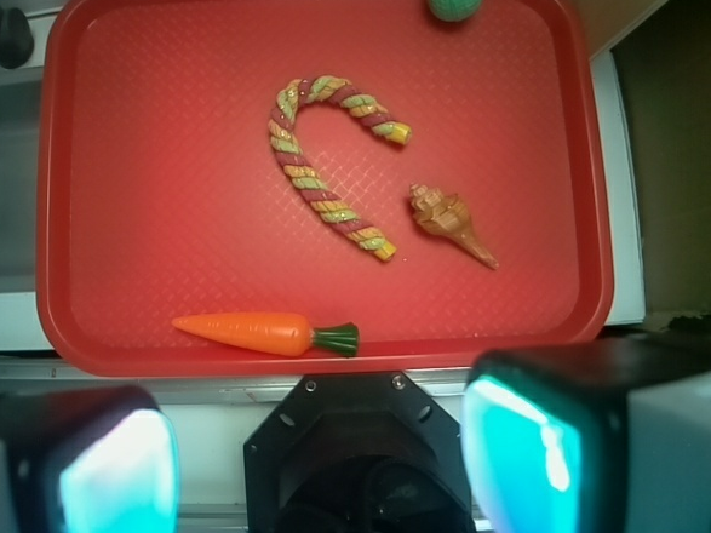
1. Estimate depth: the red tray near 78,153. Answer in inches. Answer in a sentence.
That's 10.8 in.
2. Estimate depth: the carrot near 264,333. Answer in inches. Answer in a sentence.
That's 10.2 in.
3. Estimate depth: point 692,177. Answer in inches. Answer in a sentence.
That's 10.9 in.
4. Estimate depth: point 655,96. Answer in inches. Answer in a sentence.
That's 11.9 in.
